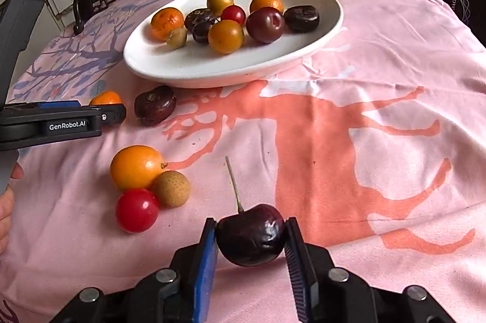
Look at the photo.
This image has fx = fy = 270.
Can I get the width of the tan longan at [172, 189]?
about 2.4 centimeters

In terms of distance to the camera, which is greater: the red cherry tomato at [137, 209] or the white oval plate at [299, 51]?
the white oval plate

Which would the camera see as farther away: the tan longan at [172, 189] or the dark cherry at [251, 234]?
the tan longan

